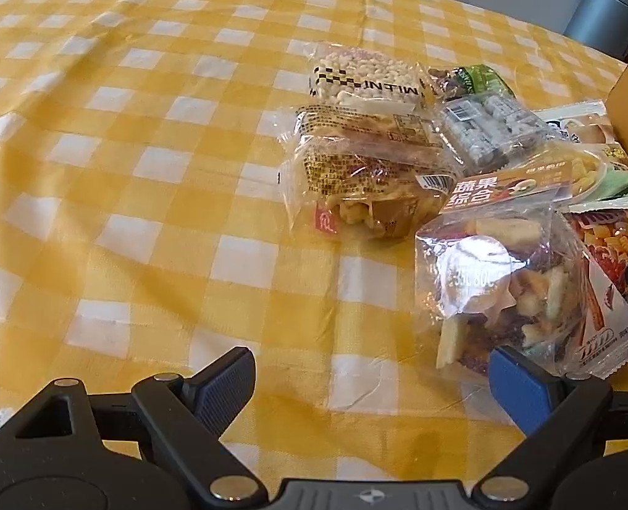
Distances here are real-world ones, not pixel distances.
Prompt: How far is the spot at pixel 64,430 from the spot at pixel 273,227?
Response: About 16.7 cm.

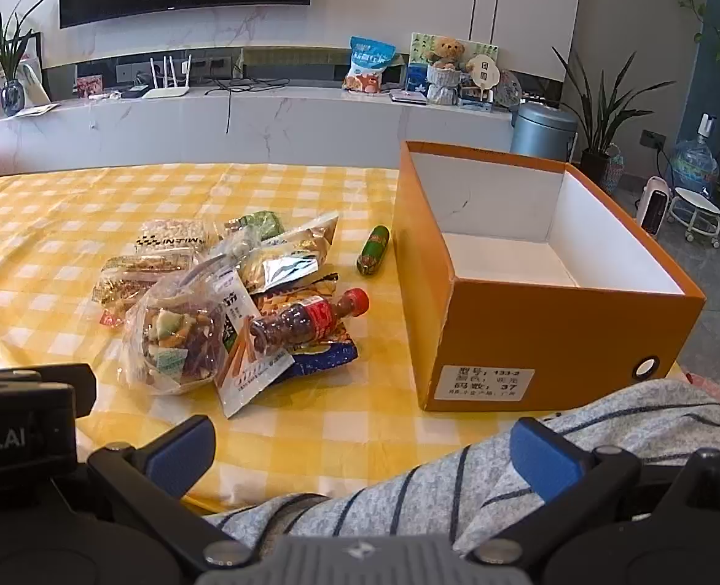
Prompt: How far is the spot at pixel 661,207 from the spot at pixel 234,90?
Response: About 180.8 cm.

